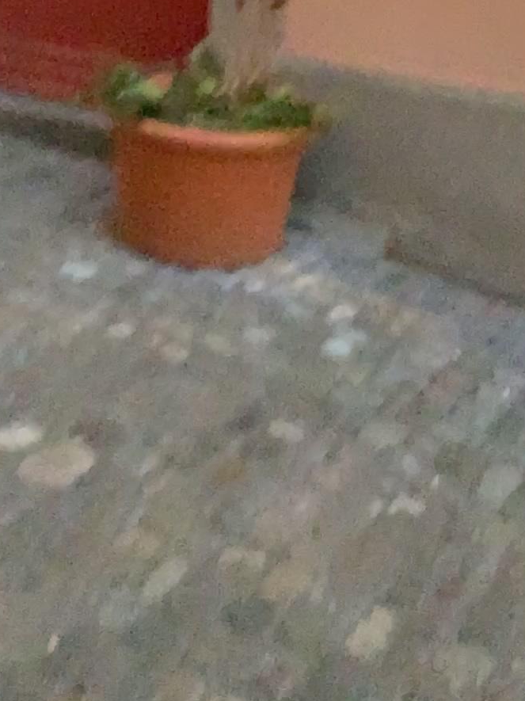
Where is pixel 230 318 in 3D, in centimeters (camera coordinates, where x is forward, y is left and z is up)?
(291, 7, 7)

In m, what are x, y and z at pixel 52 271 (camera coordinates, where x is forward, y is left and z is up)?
(3.01, 0.50, 0.19)

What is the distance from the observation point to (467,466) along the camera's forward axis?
2.43m

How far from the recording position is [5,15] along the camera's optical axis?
4037mm

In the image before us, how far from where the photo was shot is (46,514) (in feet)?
6.92

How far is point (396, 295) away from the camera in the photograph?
3164 millimetres

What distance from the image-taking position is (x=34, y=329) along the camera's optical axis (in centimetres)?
271

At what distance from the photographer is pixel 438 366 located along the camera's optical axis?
2805mm

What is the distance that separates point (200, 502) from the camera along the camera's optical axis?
2.20 meters

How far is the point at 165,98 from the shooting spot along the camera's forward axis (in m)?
3.22

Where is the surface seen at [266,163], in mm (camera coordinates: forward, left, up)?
(3034, -8, 449)

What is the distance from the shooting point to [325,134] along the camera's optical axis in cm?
332
